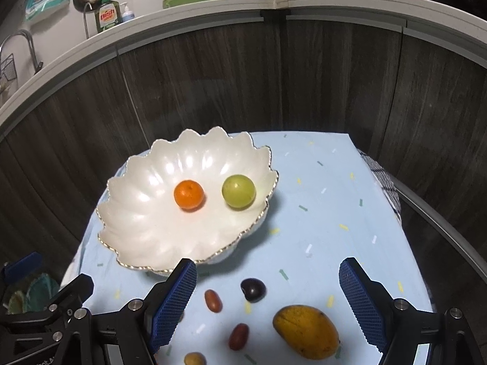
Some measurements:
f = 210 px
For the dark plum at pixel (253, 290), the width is 2.6 centimeters.
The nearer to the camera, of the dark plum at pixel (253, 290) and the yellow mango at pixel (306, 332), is the yellow mango.
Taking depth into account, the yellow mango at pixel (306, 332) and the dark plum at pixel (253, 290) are 7.6 centimeters apart.
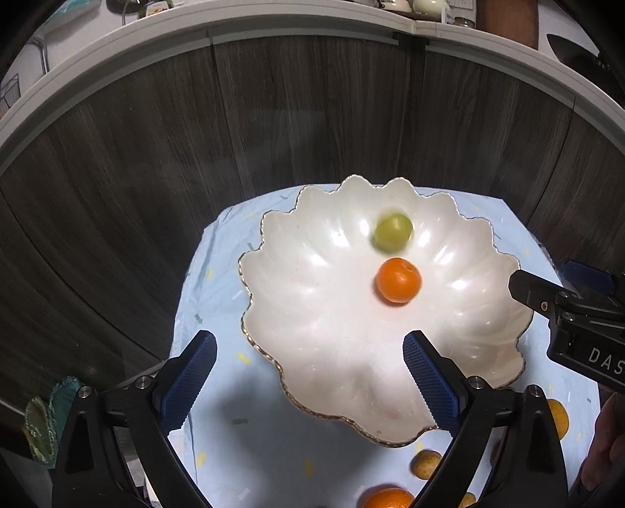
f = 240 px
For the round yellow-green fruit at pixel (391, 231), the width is 4.3 centimeters.
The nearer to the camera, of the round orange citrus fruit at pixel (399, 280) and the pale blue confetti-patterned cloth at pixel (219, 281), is the round orange citrus fruit.
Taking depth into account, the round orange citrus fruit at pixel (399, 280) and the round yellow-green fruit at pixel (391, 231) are 6.9 centimeters apart.
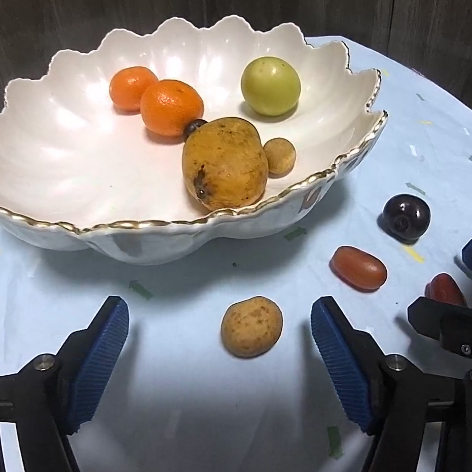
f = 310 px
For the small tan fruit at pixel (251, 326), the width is 2.7 centimeters.
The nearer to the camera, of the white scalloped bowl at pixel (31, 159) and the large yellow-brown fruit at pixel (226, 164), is the large yellow-brown fruit.
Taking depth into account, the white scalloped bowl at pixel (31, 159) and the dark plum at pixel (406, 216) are 25.3 centimeters apart.
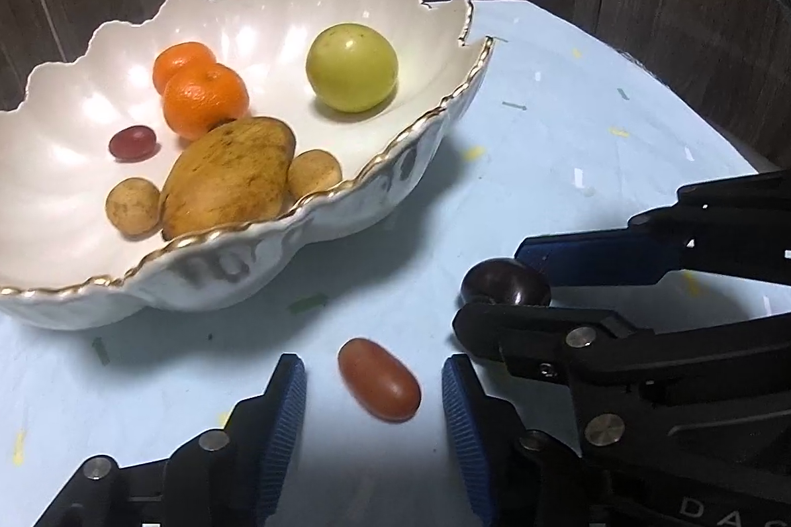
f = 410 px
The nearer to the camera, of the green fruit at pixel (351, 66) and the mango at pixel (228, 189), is the mango.
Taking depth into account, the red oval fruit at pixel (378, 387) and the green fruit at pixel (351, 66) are 14.7 centimeters apart.
